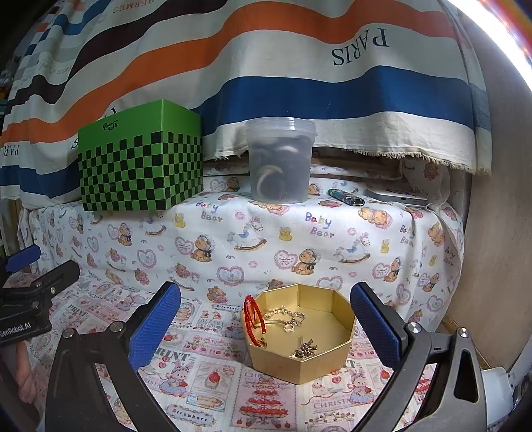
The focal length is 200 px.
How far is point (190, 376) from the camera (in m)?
0.148
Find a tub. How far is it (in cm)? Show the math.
Location: (281, 163)
Edge pixels: (248, 160), (311, 160)
Size in the image = 311 - 248 = 63 px
True size ≈ 7.8 cm
Distance from the camera = focal length × true size / size in the image = 200 × 7.8 / 63 = 24.8 cm
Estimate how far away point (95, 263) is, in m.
0.277
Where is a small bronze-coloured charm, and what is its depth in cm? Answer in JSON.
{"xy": [306, 351], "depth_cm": 17.6}
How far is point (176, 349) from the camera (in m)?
0.182
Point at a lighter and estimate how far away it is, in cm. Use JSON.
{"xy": [346, 198], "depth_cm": 25.2}
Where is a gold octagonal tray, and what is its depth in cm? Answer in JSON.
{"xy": [319, 366], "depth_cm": 14.3}
